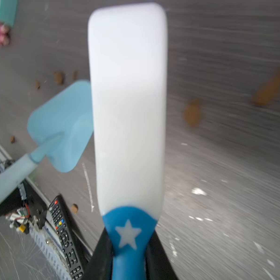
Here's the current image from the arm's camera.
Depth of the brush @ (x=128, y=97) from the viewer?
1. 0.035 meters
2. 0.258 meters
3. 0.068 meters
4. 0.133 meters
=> 3.
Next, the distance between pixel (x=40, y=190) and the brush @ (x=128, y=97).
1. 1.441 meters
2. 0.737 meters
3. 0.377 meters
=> 3.
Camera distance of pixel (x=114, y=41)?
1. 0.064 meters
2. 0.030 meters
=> 1.
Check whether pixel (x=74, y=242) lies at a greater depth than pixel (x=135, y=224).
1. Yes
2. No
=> 1.
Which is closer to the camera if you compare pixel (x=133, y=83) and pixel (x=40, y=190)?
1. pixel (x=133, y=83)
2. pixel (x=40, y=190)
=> 1.
